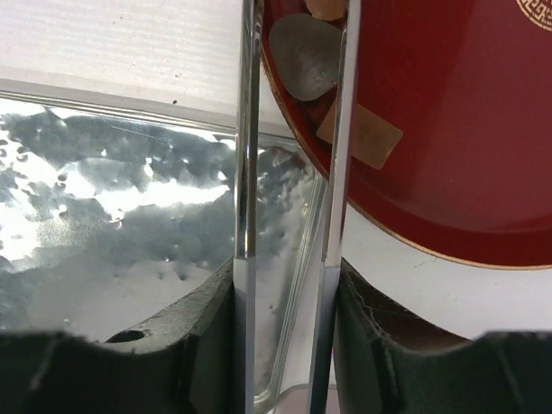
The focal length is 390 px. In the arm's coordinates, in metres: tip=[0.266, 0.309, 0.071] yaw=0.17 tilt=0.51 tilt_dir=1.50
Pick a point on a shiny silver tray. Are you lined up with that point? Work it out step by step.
Shiny silver tray: pixel (76, 194)
Going straight down, the gripper lands at: (272, 206)
Gap right in the picture ≈ -0.097 m
Gap up in the picture ≈ 0.010 m
Picture right, in the arm's axes = (cos(yaw), sin(yaw)) = (cos(0.17), sin(0.17)) = (0.986, 0.169)
Picture up, in the arm's axes = (-sin(yaw), cos(yaw)) = (-0.169, 0.986)
Move = gap right × picture right + gap up × picture up = -0.097 × (0.986, 0.169) + 0.010 × (-0.169, 0.986) = (-0.097, -0.007) m
Goal = tip + move = (0.266, 0.309) + (-0.097, -0.007) = (0.169, 0.302) m
Length of the move = √((-0.097)² + (-0.007)²) = 0.097 m
Lined up (within 0.02 m)? 0.097 ≥ 0.02, so no
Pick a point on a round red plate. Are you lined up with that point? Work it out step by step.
Round red plate: pixel (521, 86)
Going straight down, the gripper lands at: (272, 206)
Gap right in the picture ≈ 0.124 m
Gap up in the picture ≈ 0.060 m
Picture right, in the arm's axes = (cos(yaw), sin(yaw)) = (cos(0.17), sin(0.17)) = (0.986, 0.169)
Picture up, in the arm's axes = (-sin(yaw), cos(yaw)) = (-0.169, 0.986)
Move = gap right × picture right + gap up × picture up = 0.124 × (0.986, 0.169) + 0.060 × (-0.169, 0.986) = (0.112, 0.080) m
Goal = tip + move = (0.266, 0.309) + (0.112, 0.080) = (0.378, 0.389) m
Length of the move = √(0.112² + 0.080²) = 0.138 m
Lined up (within 0.02 m)? 0.138 ≥ 0.02, so no
